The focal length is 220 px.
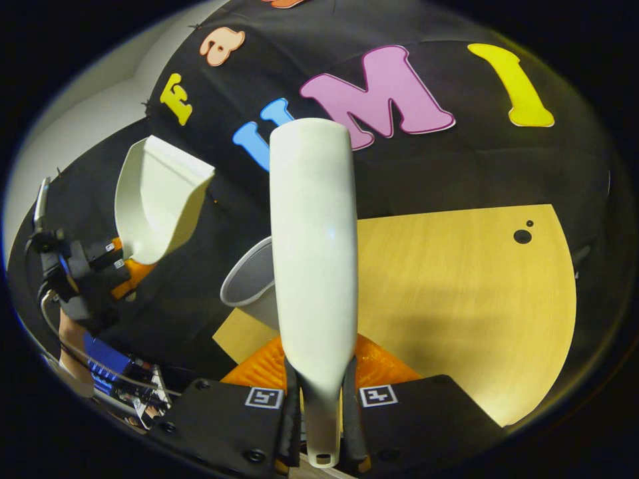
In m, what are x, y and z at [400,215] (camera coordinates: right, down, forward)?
(0.309, -0.106, 0.768)

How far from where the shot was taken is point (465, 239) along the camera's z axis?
0.504 metres

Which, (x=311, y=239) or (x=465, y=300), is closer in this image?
(x=311, y=239)

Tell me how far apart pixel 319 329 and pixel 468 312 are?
0.439 m

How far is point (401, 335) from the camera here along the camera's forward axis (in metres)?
0.407

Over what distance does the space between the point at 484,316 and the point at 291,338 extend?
446 mm

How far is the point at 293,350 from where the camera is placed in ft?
0.284

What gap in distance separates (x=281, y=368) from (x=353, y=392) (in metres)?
0.037

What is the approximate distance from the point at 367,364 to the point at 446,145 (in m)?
0.644

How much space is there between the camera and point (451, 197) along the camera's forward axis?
0.597m

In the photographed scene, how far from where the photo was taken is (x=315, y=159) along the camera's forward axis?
3.07 inches

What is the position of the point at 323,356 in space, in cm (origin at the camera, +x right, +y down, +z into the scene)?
(0.2, 6.0, 8.3)

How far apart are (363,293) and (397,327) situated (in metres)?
0.167

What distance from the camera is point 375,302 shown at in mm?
519

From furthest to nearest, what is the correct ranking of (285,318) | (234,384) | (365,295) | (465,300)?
(365,295), (465,300), (285,318), (234,384)

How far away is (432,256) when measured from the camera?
0.534 m

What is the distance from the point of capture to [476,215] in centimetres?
54.6

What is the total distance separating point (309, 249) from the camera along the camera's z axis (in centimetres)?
8.0

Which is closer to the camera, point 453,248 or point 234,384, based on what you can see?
point 234,384

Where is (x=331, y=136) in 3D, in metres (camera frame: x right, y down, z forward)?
(0.005, -0.049, 0.079)

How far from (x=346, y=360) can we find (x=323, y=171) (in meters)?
0.097

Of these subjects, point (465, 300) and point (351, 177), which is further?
point (465, 300)

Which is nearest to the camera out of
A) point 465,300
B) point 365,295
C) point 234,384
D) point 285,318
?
point 234,384
